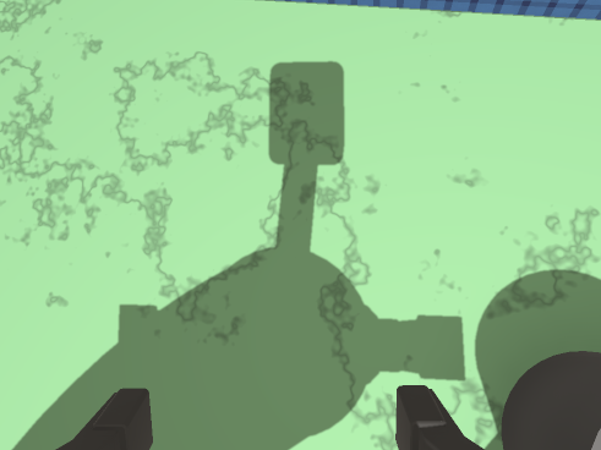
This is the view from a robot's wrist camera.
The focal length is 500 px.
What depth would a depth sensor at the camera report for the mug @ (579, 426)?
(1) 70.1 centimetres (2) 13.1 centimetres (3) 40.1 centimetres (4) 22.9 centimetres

(2)

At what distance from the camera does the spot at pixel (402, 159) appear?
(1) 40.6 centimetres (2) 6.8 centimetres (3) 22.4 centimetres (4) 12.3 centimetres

(3)

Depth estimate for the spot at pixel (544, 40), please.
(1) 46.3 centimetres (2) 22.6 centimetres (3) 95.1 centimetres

(2)

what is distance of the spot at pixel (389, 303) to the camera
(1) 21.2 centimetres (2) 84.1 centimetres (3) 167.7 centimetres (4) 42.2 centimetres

(1)

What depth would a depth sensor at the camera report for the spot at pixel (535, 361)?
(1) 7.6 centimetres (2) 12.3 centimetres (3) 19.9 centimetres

(3)

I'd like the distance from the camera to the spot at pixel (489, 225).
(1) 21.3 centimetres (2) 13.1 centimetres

(1)

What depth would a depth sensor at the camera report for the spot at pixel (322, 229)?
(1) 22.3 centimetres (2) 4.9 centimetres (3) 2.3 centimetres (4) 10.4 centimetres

(1)

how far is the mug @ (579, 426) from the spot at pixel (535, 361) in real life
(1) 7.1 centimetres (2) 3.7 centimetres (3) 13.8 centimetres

(1)

